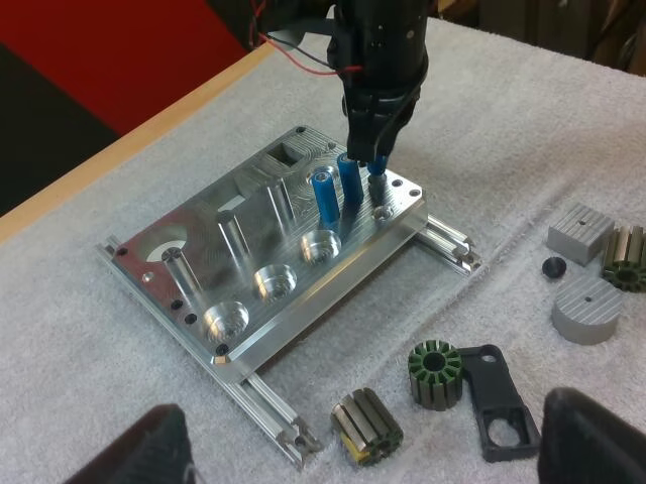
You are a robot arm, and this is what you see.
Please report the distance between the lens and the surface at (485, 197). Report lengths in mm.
604 mm
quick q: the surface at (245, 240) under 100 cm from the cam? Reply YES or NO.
YES
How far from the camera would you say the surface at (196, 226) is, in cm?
56.2 cm
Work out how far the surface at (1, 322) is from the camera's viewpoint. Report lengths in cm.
60.0 cm
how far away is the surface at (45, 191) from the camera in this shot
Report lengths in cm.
73.7 cm
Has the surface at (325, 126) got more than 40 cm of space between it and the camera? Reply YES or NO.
YES
